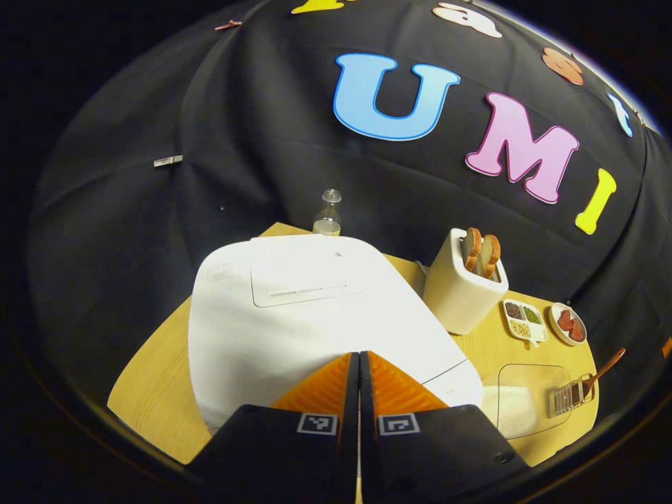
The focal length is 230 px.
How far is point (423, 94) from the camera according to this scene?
381 millimetres

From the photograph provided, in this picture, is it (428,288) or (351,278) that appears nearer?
(351,278)

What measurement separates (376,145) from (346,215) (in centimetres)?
23.2

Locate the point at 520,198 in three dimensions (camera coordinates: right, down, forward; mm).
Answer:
(488, -170, 433)

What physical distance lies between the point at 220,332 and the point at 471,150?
2.037 feet

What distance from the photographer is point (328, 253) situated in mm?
268

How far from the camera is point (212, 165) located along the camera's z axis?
0.577m

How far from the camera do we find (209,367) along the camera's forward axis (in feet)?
0.421

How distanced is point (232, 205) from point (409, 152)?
21.90 inches

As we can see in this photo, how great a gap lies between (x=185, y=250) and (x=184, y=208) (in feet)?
0.576

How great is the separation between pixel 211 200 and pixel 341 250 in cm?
60.3

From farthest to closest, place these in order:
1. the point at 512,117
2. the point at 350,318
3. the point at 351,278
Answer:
1. the point at 512,117
2. the point at 351,278
3. the point at 350,318

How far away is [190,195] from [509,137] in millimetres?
964

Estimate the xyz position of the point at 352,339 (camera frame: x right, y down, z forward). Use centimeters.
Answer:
(1.2, 8.0, 16.9)

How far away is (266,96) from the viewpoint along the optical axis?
0.444m

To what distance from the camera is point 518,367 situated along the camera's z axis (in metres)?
0.295

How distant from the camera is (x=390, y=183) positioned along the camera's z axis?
0.534 m

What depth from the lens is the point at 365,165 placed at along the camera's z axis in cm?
52.5

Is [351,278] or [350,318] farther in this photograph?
[351,278]

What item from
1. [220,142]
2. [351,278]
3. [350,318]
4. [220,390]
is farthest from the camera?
[220,142]

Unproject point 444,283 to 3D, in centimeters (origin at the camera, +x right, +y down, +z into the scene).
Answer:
(19.9, 6.6, 37.3)

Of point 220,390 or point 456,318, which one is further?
point 456,318

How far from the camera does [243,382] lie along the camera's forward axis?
0.409 ft
